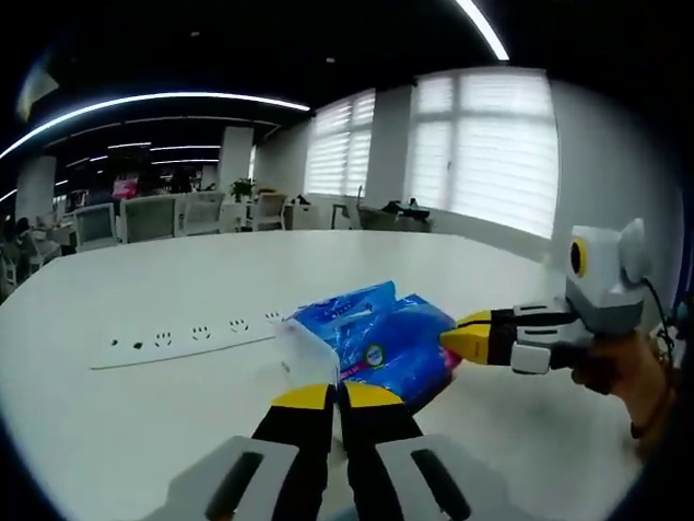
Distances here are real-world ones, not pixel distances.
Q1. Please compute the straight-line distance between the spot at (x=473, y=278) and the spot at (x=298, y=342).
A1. Approx. 527 millimeters

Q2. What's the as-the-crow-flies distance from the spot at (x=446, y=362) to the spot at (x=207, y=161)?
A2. Approx. 6409 millimeters

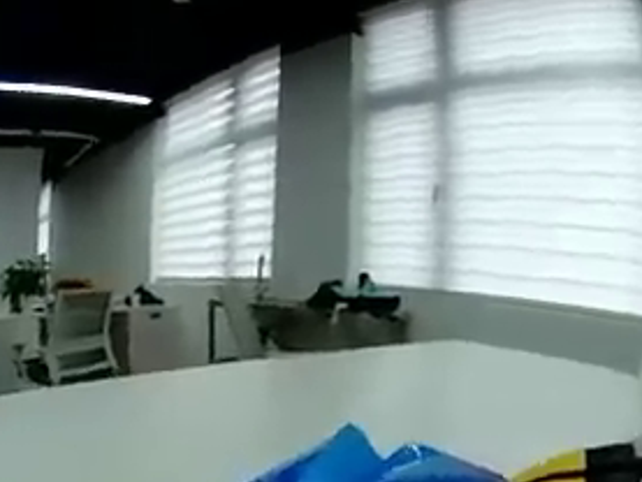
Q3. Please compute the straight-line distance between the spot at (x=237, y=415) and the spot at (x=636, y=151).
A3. Approx. 2025 millimeters

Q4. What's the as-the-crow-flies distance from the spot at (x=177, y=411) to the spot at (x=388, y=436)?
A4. Approx. 325 millimeters

